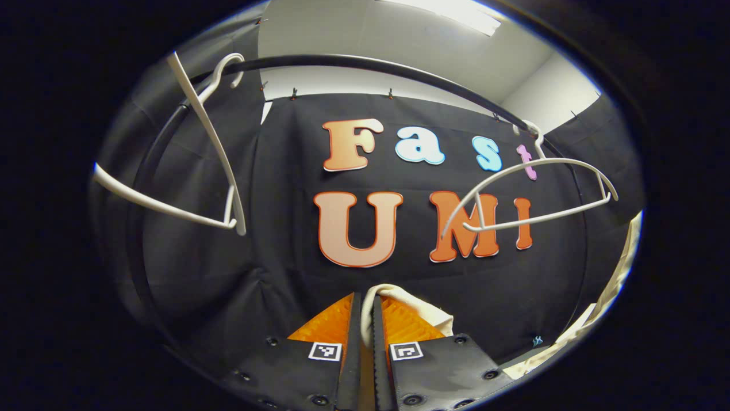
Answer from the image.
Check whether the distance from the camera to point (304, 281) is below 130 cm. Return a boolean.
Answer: True
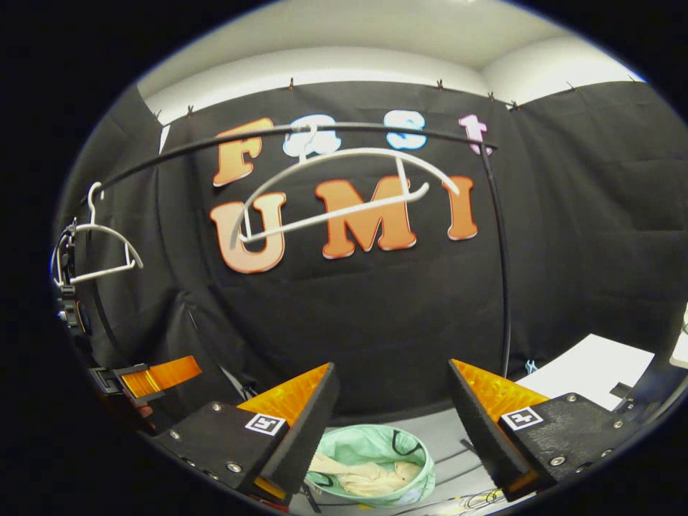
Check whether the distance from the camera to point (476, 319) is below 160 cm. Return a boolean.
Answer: True
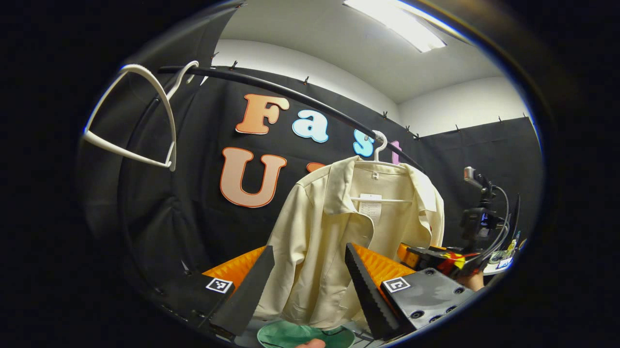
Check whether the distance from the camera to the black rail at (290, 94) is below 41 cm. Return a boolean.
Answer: True
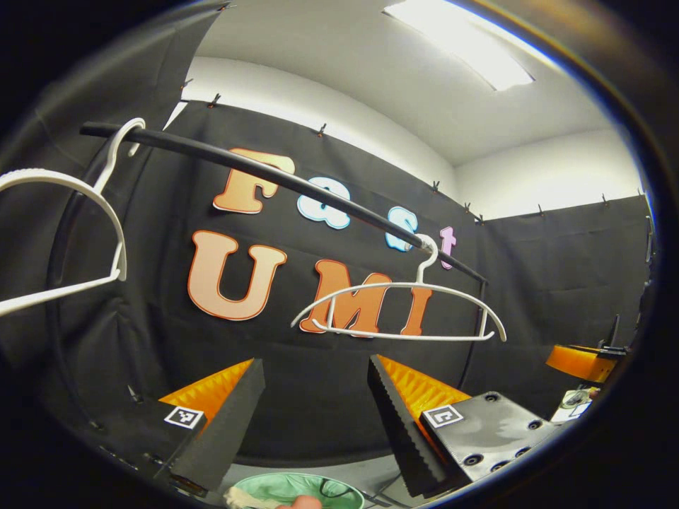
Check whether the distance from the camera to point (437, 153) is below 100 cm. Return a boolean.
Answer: False
